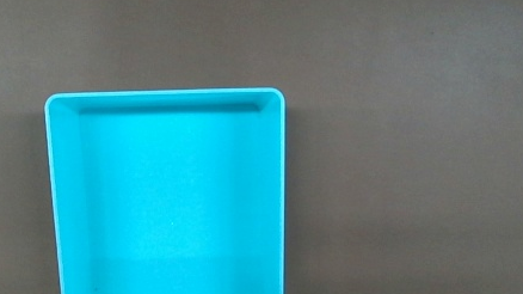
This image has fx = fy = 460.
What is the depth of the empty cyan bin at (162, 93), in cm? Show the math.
Actual size ≈ 24.2 cm
Edge pixels: (57, 240), (285, 233)
Apparent size = √((285 - 57)² + (240 - 233)²) = 228 px
Depth = focal length × actual size / apparent size = 460 × 24.2 / 228 = 48.8 cm
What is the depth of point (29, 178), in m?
0.576
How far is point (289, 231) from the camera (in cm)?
59.2
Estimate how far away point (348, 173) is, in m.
0.580
